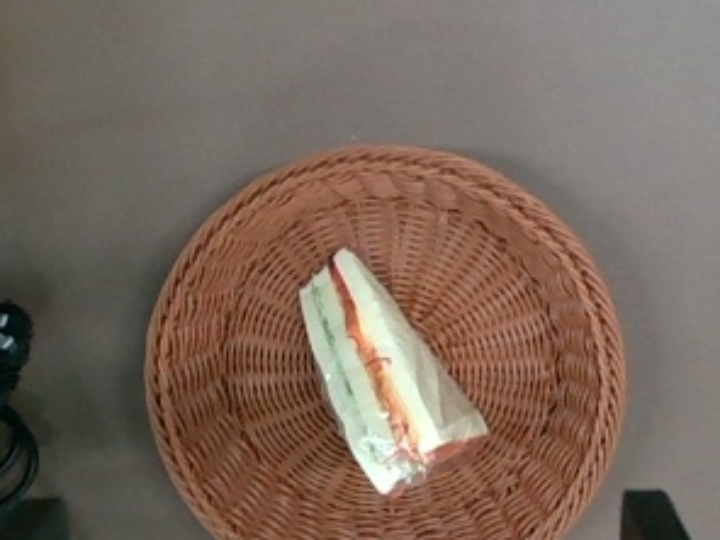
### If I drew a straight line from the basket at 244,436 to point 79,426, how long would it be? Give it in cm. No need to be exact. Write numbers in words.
twelve centimetres

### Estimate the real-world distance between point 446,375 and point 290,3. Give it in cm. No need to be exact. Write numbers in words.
twenty-five centimetres

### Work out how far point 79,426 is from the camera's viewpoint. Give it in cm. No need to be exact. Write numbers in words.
sixty-seven centimetres

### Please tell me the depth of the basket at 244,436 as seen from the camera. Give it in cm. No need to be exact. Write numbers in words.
sixty-five centimetres

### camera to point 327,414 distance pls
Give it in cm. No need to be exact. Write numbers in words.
sixty-three centimetres

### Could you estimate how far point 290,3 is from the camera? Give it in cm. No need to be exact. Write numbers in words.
sixty centimetres

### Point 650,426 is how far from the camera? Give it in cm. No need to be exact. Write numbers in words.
sixty-three centimetres

